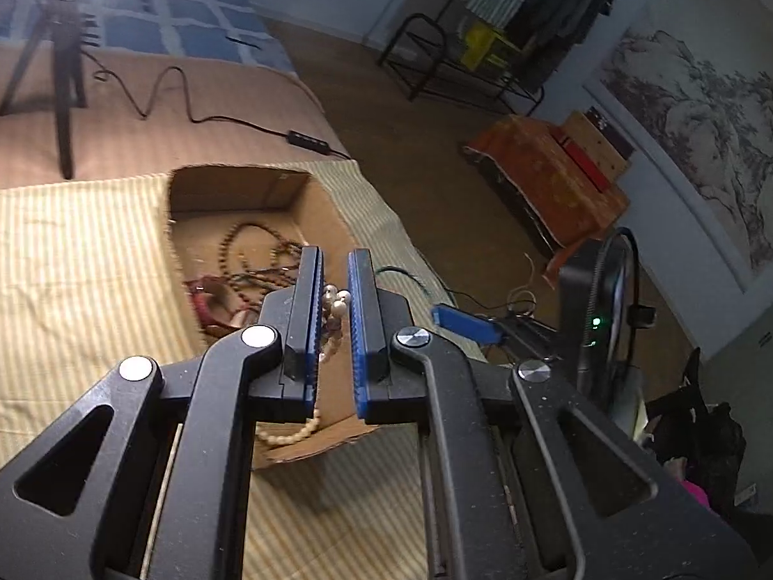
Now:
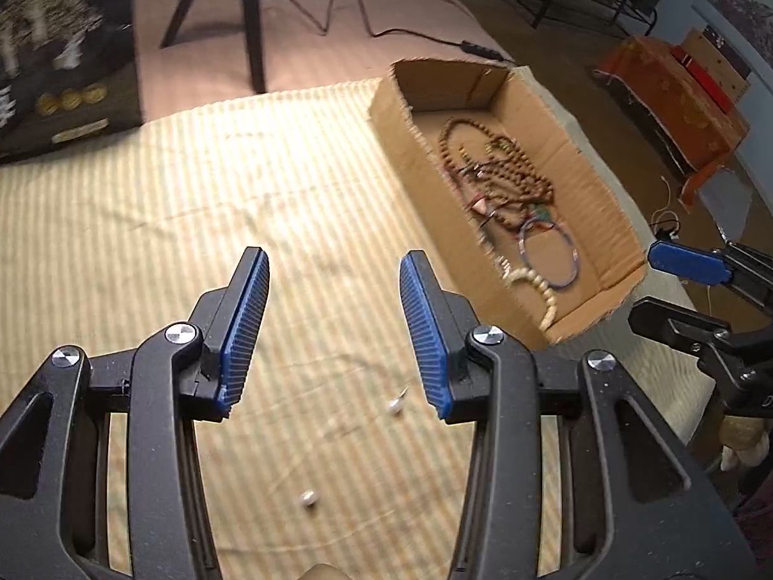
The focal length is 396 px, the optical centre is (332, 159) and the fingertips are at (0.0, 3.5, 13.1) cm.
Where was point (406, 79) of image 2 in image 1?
[188, 184]
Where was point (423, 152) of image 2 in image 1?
[173, 265]
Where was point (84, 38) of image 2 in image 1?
out of view
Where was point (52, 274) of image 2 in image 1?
out of view
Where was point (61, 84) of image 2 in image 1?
out of view
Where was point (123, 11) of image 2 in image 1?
out of view
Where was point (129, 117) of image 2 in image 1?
out of view
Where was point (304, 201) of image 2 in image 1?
[79, 292]
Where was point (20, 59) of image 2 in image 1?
out of view
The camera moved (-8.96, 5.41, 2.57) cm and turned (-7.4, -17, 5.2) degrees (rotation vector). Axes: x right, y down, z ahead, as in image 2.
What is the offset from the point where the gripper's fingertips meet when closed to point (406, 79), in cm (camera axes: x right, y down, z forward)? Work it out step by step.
Same point in image 1: (188, 184)
Lens distortion: too large to triangulate
Depth ≈ 35.1 cm
Right of the camera ≈ 6.7 cm
Down from the camera ≈ -7.3 cm
Offset = (right, down, depth) - fingertips = (6.7, -7.3, 35.1) - (0.0, 3.5, 13.1) = (6.7, -10.8, 22.0) cm
Would the fingertips close on that exact spot? no
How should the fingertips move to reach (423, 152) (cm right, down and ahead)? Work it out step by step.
Same point in image 1: (173, 265)
Lens distortion: too large to triangulate
Depth ≈ 27.1 cm
Right of the camera ≈ 6.4 cm
Down from the camera ≈ -0.5 cm
Offset = (right, down, depth) - fingertips = (6.4, -0.5, 27.1) - (0.0, 3.5, 13.1) = (6.4, -4.0, 14.0) cm
Would the fingertips close on that exact spot? no
